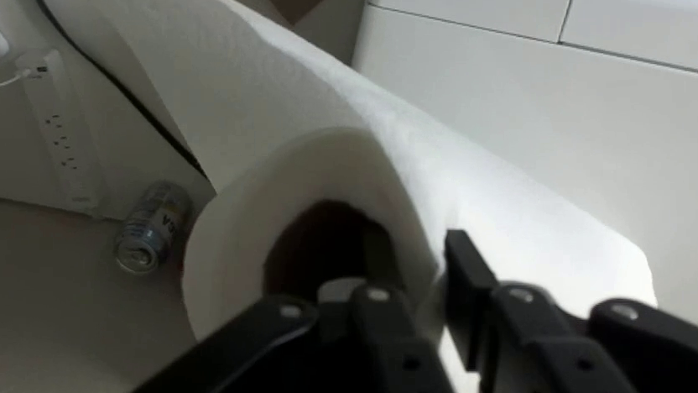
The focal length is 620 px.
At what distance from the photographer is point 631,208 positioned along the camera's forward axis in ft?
1.252

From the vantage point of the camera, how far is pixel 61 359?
60.8 cm

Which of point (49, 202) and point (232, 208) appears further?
point (49, 202)

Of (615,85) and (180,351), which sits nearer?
(615,85)

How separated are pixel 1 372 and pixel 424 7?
1.761ft

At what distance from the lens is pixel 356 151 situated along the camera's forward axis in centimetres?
16.4

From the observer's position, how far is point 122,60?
691 mm

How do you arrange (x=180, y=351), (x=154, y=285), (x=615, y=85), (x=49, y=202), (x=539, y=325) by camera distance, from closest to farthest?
(x=539, y=325)
(x=615, y=85)
(x=180, y=351)
(x=154, y=285)
(x=49, y=202)

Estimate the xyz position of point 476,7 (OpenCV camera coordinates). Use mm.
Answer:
(65, -98, 327)

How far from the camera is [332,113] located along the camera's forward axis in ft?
0.584

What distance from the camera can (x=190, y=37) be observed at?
0.201m

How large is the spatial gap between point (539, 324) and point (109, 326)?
628 mm

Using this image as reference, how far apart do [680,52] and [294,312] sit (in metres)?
0.300

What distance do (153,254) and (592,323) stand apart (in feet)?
2.057

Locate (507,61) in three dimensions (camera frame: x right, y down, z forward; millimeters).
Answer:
(85, -73, 341)

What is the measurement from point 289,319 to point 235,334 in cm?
1.1

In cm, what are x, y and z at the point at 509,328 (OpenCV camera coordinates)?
(3.0, 2.5, 11.7)

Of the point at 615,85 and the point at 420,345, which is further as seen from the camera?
the point at 615,85

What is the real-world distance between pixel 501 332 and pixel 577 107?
0.263m

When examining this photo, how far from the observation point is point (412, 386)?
0.306 feet

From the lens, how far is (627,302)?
126mm

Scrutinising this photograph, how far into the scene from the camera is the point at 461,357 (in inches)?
5.72

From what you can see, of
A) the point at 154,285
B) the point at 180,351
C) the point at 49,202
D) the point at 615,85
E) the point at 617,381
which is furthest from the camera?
the point at 49,202
